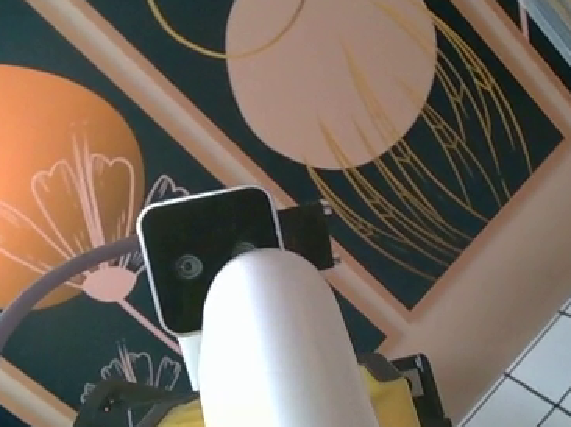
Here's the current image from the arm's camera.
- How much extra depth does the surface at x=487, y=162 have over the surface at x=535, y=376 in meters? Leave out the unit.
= 0.117
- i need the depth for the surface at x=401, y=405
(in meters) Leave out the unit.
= 0.131
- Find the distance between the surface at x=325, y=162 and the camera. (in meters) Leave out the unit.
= 0.743
